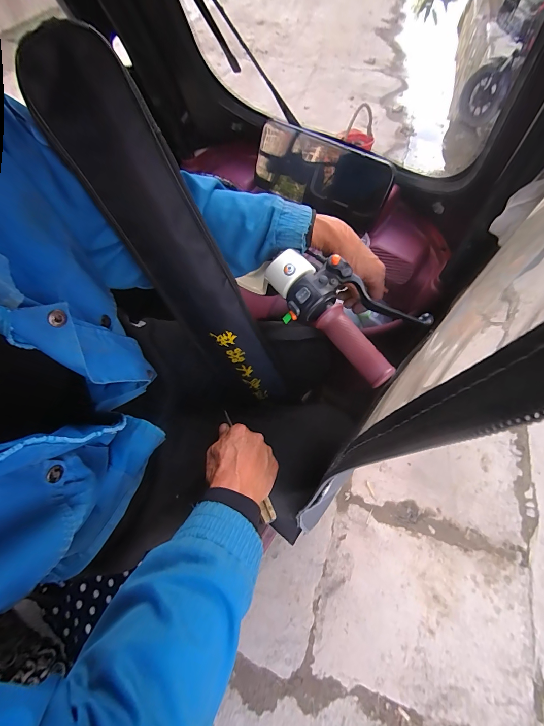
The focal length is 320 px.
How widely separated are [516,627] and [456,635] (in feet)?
0.62

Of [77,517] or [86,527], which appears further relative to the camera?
[86,527]

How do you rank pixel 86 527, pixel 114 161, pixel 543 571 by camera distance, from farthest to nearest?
1. pixel 543 571
2. pixel 86 527
3. pixel 114 161

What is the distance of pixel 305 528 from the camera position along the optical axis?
0.89 metres

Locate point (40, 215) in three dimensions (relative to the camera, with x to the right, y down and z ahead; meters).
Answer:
(-0.204, -0.130, 0.285)

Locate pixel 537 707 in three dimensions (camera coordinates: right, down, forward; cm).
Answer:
(73.5, 95.6, 89.6)

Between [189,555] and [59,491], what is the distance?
0.13 metres

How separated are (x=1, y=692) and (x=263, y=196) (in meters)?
0.52

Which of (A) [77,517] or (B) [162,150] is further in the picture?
(B) [162,150]

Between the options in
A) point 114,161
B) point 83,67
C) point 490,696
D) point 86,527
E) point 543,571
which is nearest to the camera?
point 83,67

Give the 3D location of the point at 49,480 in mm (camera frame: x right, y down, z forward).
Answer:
(-186, 98, 271)

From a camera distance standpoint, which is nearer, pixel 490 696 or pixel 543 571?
pixel 490 696

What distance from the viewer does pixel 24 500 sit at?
0.807 ft

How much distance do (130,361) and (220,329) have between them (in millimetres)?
140

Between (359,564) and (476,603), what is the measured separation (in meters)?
0.37

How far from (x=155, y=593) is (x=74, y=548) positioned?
0.19m

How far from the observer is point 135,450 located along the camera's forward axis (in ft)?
1.39

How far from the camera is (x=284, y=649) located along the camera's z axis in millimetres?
947

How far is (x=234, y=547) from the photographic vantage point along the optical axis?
323 mm

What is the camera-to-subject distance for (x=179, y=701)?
0.23 meters

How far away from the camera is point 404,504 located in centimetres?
114.6

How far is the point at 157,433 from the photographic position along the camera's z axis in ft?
1.46

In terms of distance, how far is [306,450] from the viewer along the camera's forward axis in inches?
20.41
